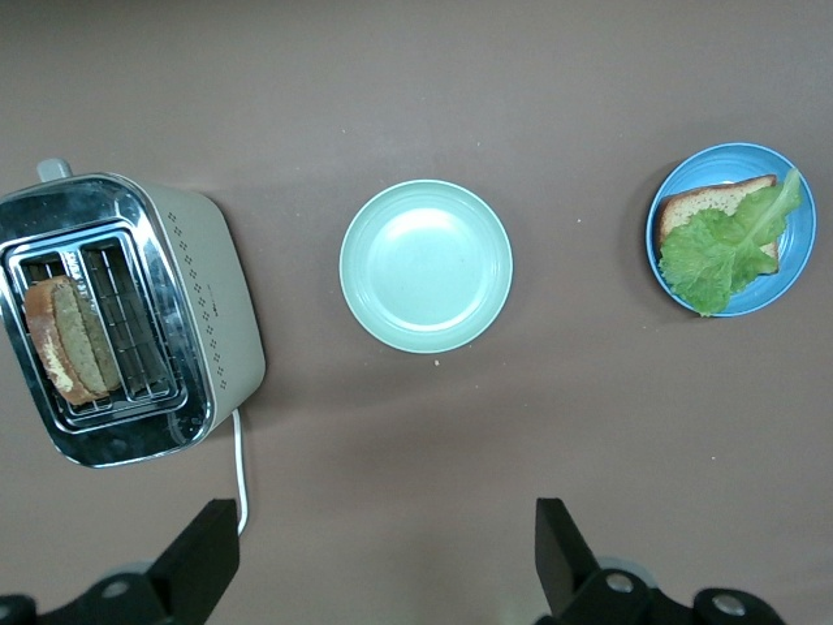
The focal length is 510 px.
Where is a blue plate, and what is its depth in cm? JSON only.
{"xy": [802, 224], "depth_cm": 58.5}
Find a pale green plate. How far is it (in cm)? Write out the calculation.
Location: (426, 266)
Edge pixels: (340, 266), (513, 266)
Size in pixels = 513 - 340 = 173 px
Physical size ≈ 19.9 cm
Depth = focal length · physical size / size in pixels = 510 · 19.9 / 173 = 58.7 cm
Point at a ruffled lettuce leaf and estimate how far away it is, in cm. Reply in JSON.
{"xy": [723, 249], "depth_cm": 55.9}
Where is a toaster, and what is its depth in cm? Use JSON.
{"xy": [221, 313], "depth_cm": 49.9}
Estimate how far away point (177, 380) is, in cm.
43.5
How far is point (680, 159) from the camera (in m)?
0.589
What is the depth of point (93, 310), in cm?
42.5
